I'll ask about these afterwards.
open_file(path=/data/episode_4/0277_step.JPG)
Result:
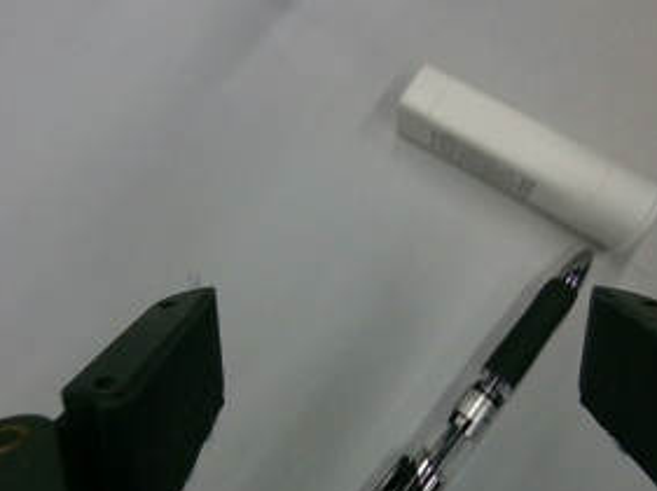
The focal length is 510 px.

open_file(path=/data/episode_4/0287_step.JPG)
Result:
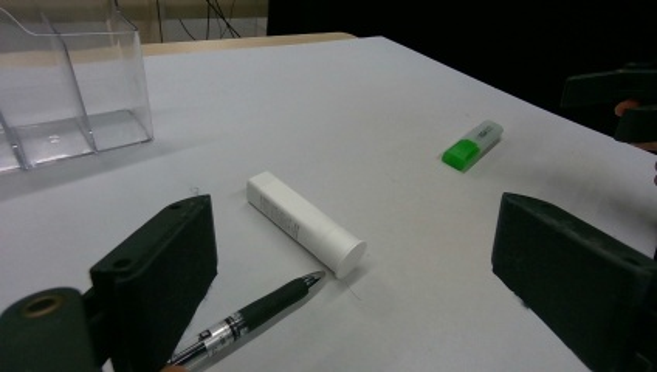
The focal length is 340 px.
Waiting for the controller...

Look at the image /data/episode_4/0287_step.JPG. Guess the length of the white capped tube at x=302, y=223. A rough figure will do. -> 9 centimetres.
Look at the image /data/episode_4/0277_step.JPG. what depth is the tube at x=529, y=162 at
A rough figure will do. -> I'd say 16 centimetres.
